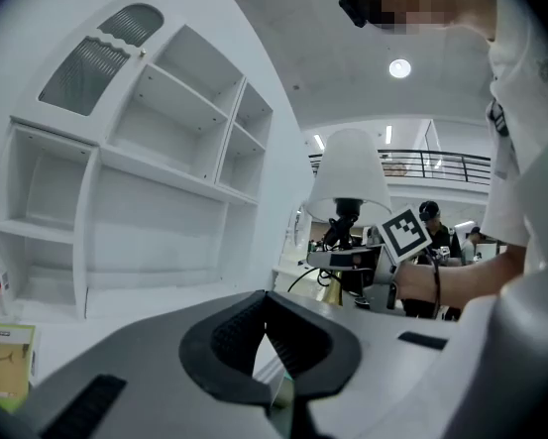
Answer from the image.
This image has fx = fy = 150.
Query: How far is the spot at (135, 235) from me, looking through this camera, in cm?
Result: approximately 50.1 centimeters
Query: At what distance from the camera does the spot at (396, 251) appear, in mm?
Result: approximately 174 millimeters
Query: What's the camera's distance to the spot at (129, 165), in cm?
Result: approximately 36.9 centimeters
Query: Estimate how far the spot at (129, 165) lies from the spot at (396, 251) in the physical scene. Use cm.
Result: approximately 73.0 centimeters
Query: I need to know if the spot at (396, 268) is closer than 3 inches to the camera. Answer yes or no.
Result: no
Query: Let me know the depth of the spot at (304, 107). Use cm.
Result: approximately 428.4 centimeters
